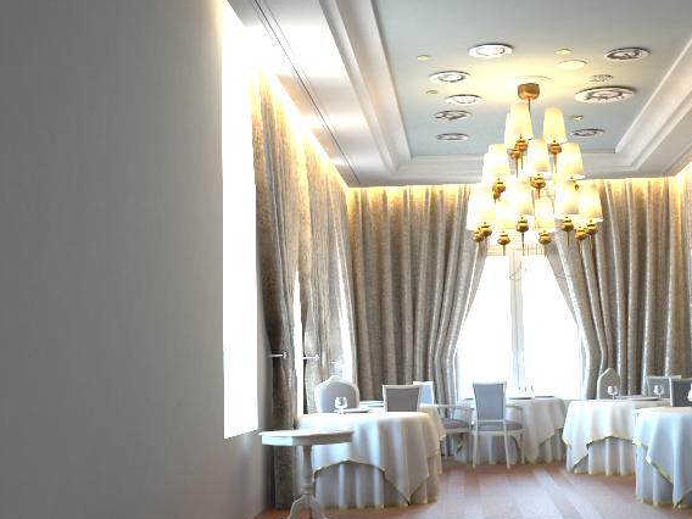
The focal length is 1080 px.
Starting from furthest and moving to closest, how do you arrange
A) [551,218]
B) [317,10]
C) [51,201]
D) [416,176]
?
[416,176], [551,218], [317,10], [51,201]

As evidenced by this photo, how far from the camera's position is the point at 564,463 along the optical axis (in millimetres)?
14042

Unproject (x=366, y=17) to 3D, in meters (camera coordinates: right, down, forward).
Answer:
(0.17, -2.06, 9.21)

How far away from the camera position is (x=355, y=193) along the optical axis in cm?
1659

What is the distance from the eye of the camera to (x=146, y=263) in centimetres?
664

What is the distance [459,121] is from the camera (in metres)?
13.3

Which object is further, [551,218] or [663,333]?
[663,333]

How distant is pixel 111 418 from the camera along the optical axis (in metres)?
5.91

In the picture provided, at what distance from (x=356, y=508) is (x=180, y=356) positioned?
339cm

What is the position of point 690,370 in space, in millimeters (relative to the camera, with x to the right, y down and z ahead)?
(5149, 1668, 15951)

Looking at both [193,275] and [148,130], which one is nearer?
[148,130]

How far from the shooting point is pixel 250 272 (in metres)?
10.1

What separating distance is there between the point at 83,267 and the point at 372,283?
36.7ft

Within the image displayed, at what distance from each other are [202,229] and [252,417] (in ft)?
8.29

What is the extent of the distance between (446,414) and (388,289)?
2.07 m

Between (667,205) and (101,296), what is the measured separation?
39.7 feet

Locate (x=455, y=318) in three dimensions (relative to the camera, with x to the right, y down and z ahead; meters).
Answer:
(1.63, 0.88, 16.07)

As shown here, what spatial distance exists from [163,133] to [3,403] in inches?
116

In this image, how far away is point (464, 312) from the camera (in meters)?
16.1

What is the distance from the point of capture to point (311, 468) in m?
9.33

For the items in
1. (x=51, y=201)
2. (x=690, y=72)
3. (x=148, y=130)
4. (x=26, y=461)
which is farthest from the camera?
(x=690, y=72)

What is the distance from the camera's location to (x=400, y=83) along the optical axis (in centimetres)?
1154
